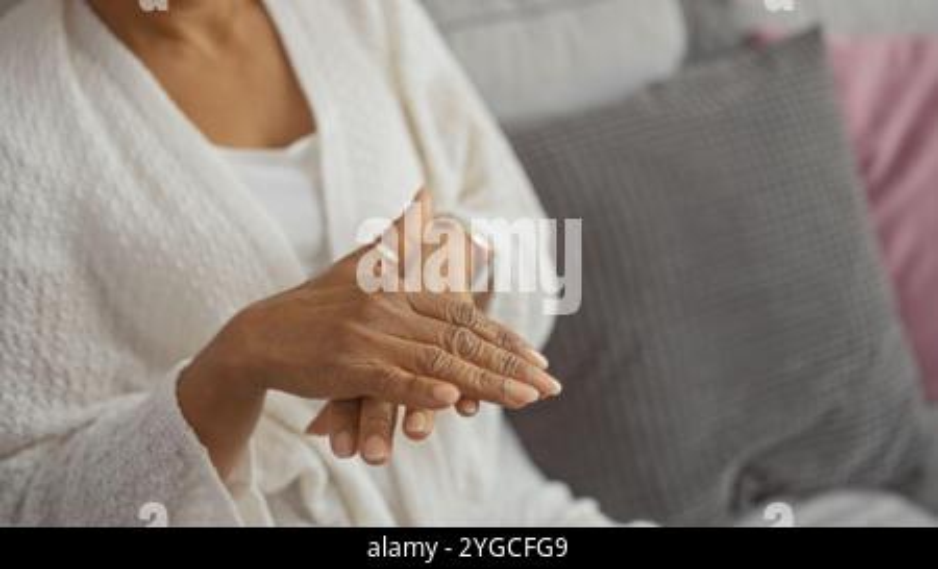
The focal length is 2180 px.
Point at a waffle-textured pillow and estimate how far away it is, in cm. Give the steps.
Location: (722, 301)
Edges: (705, 67), (734, 513)
Size in the image = √((734 - 705)² + (513 - 67)²) = 447 px
True size ≈ 40.0 cm
Distance from the camera = focal length · true size / size in the image = 2180 · 40.0 / 447 = 195.1 cm
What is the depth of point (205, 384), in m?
1.554
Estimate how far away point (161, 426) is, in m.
1.562
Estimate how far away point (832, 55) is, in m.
2.137
